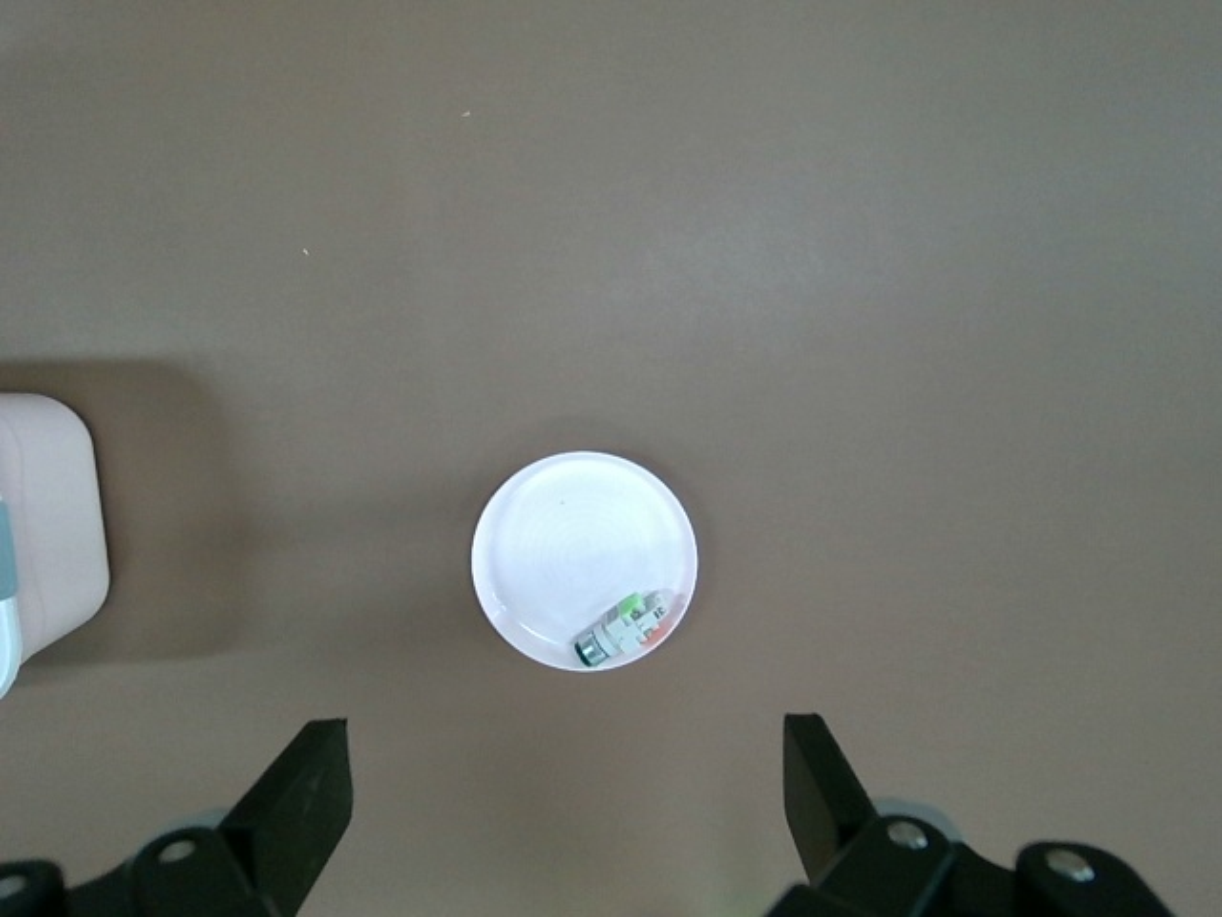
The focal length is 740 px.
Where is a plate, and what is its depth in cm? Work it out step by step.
Location: (583, 530)
Endpoints: (472, 561), (695, 561)
Size in pixels = 695 − 472 = 223 px
True size ≈ 18.4 cm
Depth = focal length × true size / size in pixels = 740 × 18.4 / 223 = 61.1 cm
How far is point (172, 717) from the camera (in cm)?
64.3
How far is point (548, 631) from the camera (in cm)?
62.7
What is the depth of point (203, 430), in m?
0.609
